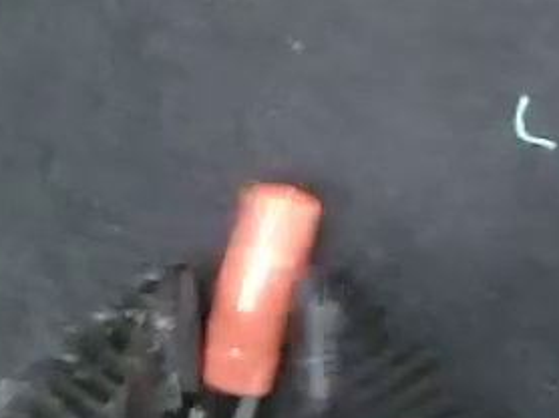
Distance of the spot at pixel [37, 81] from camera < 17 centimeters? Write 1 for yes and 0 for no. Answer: 1
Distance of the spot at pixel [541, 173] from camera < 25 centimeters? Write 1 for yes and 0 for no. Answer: 1
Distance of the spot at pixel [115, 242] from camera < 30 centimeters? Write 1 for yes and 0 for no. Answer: 1
